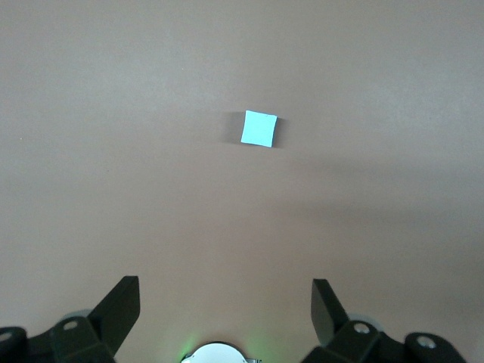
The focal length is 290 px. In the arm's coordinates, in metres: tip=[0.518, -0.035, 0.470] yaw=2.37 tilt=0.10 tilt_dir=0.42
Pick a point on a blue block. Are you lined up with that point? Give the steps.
Blue block: pixel (259, 125)
Where the gripper would land: (247, 174)
Error right in the image: about 0.027 m
Error up in the image: about 0.101 m
Image right, in the arm's axes = (cos(yaw), sin(yaw)) = (cos(2.37), sin(2.37)) = (-0.717, 0.697)
Image up, in the arm's axes = (-sin(yaw), cos(yaw)) = (-0.697, -0.717)
Move = error right * image right + error up * image up = 0.027 * (-0.717, 0.697) + 0.101 * (-0.697, -0.717) = (-0.090, -0.054) m
Goal = tip + move = (0.518, -0.035) + (-0.090, -0.054) = (0.428, -0.089) m
Length of the move = sqrt((-0.090)^2 + (-0.054)^2) = 0.105 m
Lined up (within 0.02 m)? 0.105 >= 0.02, so no
